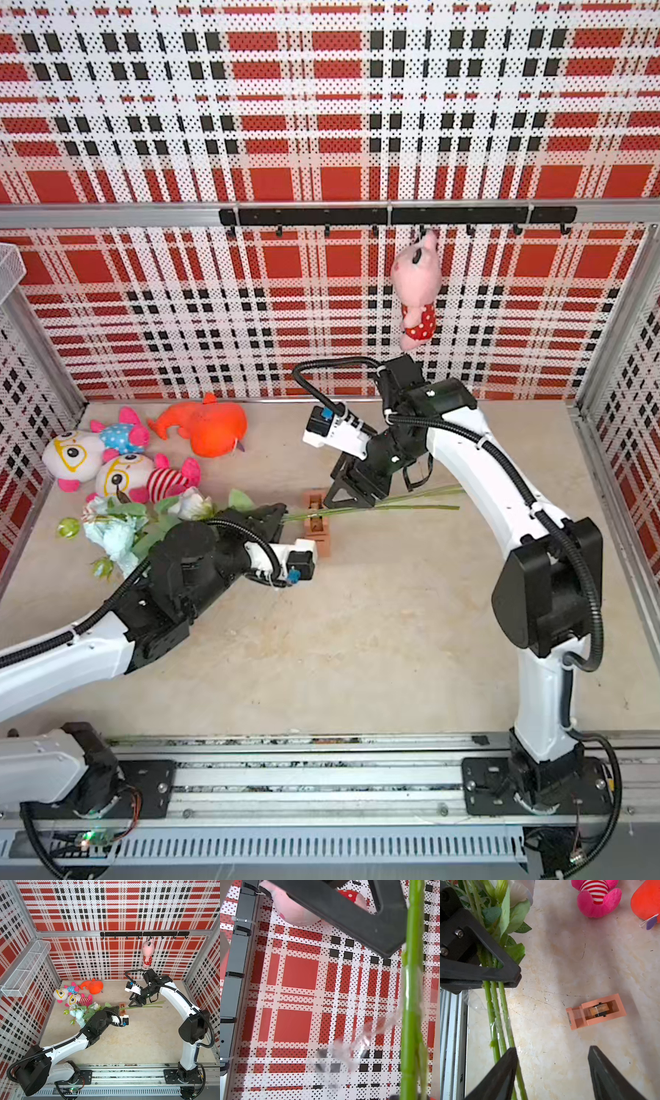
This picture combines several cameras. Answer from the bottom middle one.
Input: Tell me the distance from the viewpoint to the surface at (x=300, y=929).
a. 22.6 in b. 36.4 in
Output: a. 22.6 in
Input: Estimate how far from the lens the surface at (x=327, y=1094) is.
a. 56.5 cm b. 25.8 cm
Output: a. 56.5 cm
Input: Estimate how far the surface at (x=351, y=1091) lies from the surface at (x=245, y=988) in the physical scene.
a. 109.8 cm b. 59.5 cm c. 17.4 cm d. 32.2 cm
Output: d. 32.2 cm
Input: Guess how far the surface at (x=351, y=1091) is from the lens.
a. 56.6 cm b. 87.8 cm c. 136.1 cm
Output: a. 56.6 cm
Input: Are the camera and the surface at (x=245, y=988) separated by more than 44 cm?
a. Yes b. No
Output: a. Yes
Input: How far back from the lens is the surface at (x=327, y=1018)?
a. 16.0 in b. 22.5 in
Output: b. 22.5 in
